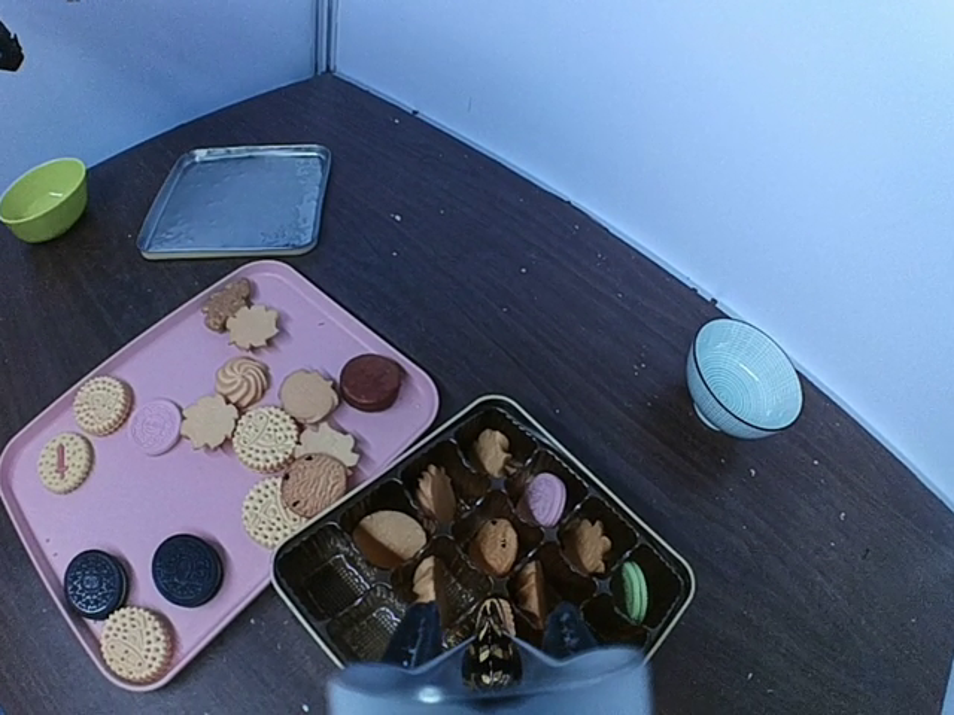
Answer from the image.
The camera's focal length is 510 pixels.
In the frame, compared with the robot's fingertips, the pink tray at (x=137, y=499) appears higher.
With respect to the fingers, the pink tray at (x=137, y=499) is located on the left.
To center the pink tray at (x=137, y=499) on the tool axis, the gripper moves 235 millimetres left and 114 millimetres down.
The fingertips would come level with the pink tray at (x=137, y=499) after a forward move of 150 millimetres.
